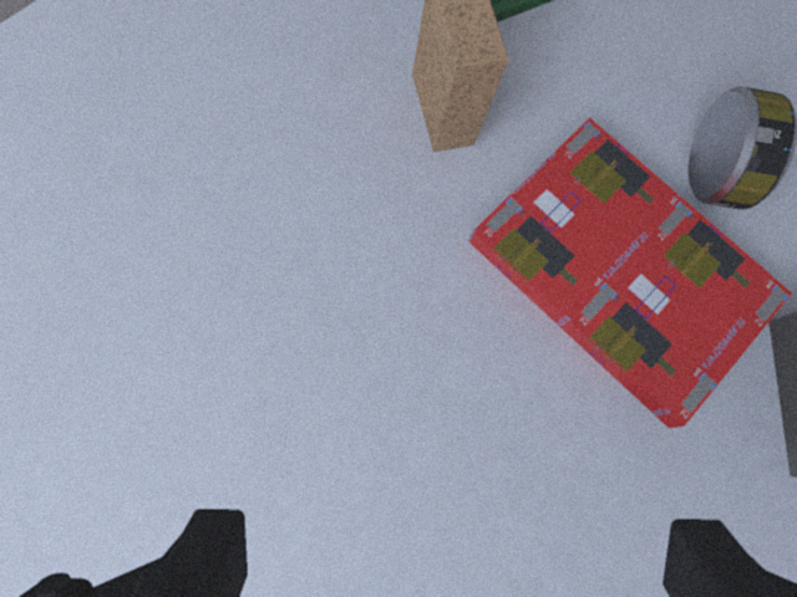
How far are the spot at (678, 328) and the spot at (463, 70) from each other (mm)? 233
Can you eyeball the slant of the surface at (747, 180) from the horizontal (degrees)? 61
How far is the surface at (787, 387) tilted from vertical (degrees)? 0
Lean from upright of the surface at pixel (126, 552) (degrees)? 90
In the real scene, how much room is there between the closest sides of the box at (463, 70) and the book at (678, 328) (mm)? 50
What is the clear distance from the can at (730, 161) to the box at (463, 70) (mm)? 171
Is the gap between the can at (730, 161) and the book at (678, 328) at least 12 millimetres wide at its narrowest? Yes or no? no
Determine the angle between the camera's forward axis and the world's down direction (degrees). 16
